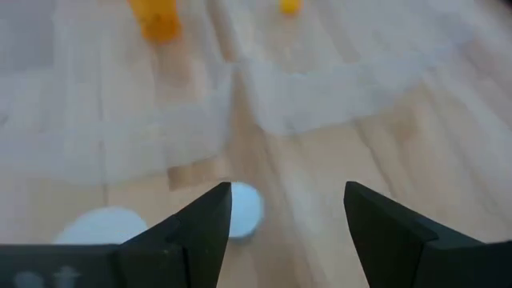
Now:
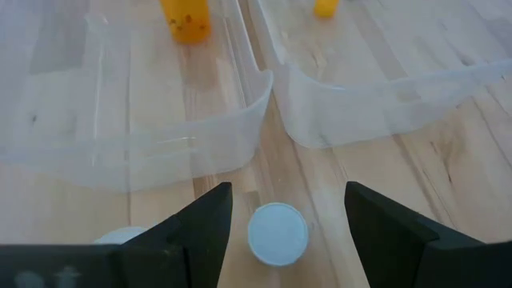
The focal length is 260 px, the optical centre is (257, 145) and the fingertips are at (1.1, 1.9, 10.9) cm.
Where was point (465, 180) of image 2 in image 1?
[418, 160]
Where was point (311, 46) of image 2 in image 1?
[277, 40]
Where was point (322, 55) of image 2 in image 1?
[287, 48]
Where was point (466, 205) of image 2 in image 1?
[419, 183]
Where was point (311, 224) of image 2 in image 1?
[280, 207]
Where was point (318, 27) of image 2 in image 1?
[284, 23]
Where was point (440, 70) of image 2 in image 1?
[392, 55]
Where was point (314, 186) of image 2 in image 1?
[282, 173]
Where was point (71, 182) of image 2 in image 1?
[47, 175]
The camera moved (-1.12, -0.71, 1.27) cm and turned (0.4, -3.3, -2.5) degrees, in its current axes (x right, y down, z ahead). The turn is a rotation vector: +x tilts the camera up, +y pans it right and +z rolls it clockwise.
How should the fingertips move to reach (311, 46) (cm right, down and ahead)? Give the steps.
In image 1: (277, 40)
Lens distortion: small
Without the rotation = (277, 40) rotated by (-0.4, 3.3, 2.5) degrees = (297, 43)
Shift in x = 297 - 311 = -14 px
Pixels from centre = 297 - 257 = 40 px
Depth = (focal length * move right - pixels from centre * move ahead) / shift = (260 * (-1.12) - 40 * 1.27) / (-14) = (-291.2 - 50.8) / (-14) = -342 / (-14) = 24.4 cm
Right of the camera = (x - centre x) * depth / focal length = (311 - 257) * 24.4 / 260 = 5.1 cm
Down from the camera = (y - centre y) * depth / focal length = (46 - 145) * 24.4 / 260 = -9.3 cm
From the fingertips = (right, down, depth) - fingertips = (5.1, -9.3, 24.4) - (1.1, 1.9, 10.9) = (4.0, -11.2, 13.5) cm
Would closing now pinch that exact spot? no
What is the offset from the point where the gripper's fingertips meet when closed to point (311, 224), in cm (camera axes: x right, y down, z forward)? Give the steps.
In image 1: (280, 207)
Lens distortion: small
Without the rotation = (280, 207) rotated by (-0.4, 3.3, 2.5) degrees = (292, 211)
Shift in x = 292 - 311 = -19 px
Pixels from centre = 292 - 257 = 35 px
Depth = (focal length * move right - pixels from centre * move ahead) / shift = (260 * (-1.12) - 35 * 1.27) / (-19) = (-291.2 - 44.45) / (-19) = -335.65 / (-19) = 17.7 cm
Right of the camera = (x - centre x) * depth / focal length = (311 - 257) * 17.7 / 260 = 3.7 cm
Down from the camera = (y - centre y) * depth / focal length = (224 - 145) * 17.7 / 260 = 5.4 cm
From the fingertips = (right, down, depth) - fingertips = (3.7, 5.4, 17.7) - (1.1, 1.9, 10.9) = (2.6, 3.5, 6.8) cm
Would closing now pinch that exact spot? no
